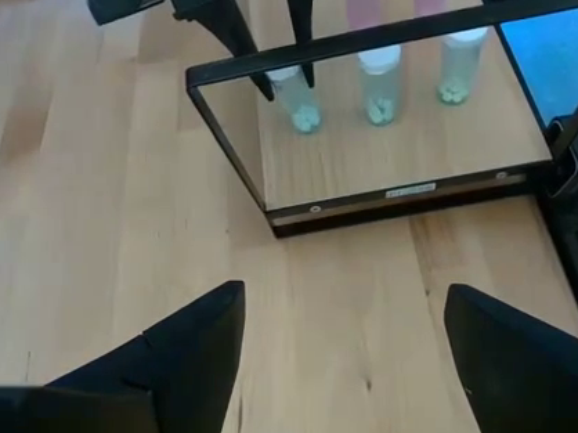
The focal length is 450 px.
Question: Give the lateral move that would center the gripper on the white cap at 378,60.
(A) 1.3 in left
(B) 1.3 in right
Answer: (B)

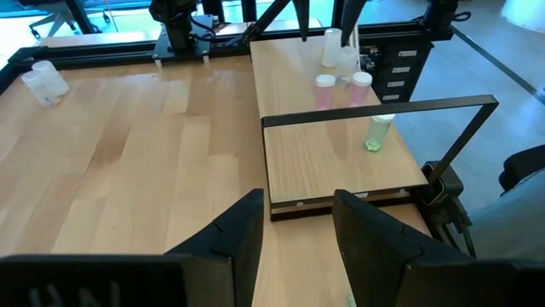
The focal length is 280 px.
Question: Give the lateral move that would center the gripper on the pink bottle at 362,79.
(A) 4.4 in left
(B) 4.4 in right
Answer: (B)

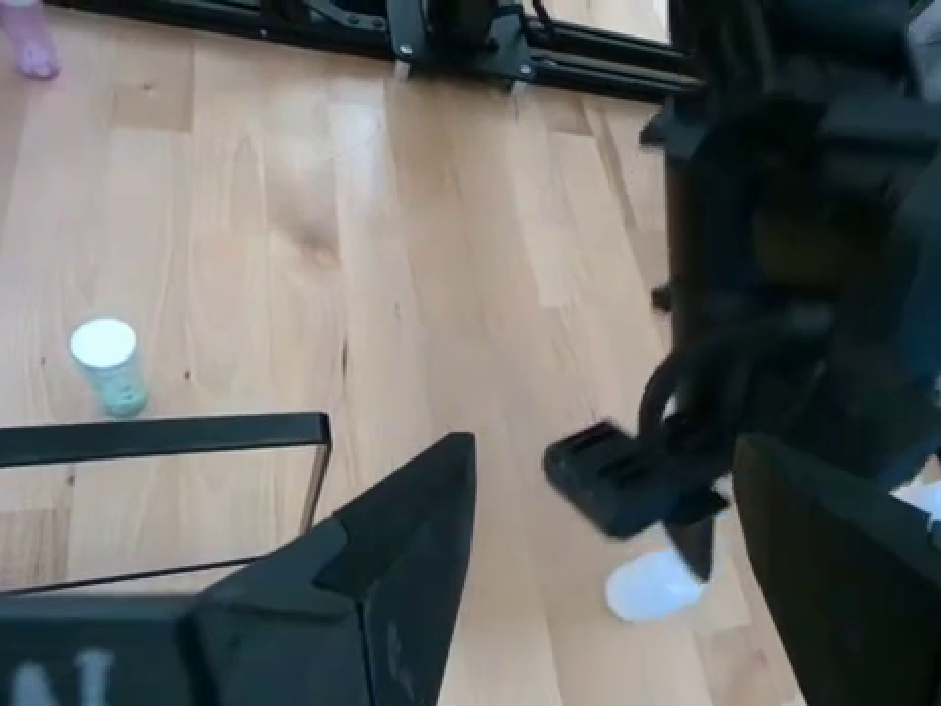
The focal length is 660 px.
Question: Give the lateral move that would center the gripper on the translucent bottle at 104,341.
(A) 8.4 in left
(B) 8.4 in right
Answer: (A)

